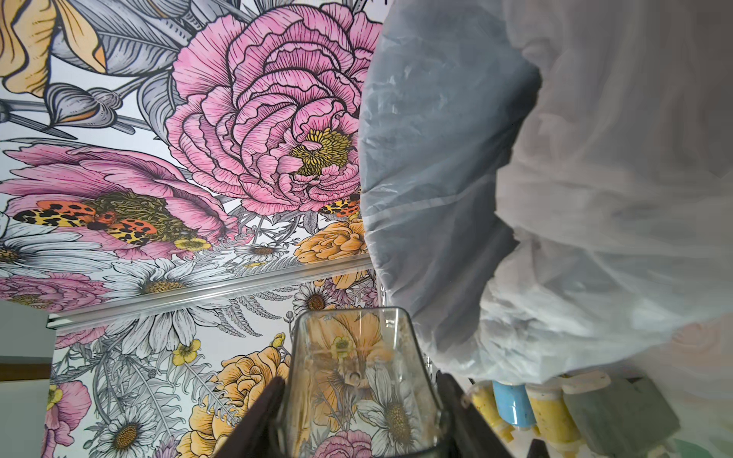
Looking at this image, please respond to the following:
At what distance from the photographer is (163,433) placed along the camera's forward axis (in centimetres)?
60.7

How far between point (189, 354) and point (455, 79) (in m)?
0.807

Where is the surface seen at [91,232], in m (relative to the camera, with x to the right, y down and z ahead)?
(-0.431, -0.011, 0.412)

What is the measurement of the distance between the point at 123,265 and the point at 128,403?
13.32 inches

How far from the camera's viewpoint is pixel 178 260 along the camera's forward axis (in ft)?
1.841

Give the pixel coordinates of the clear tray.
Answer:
(361, 369)

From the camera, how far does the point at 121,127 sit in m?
0.278

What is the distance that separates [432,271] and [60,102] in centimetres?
38.6

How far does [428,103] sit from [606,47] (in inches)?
7.71

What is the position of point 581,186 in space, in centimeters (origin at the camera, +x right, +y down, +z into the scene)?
(7.0, -1.6, 8.1)

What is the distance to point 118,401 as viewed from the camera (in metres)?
0.612

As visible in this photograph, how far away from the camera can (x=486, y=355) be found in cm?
14.2

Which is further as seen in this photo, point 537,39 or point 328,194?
point 328,194

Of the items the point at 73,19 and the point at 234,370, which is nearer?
the point at 73,19

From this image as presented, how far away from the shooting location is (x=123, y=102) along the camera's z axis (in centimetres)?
25.6

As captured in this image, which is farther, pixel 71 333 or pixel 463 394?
pixel 71 333

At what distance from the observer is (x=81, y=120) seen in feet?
0.854

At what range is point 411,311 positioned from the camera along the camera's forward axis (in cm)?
23.8
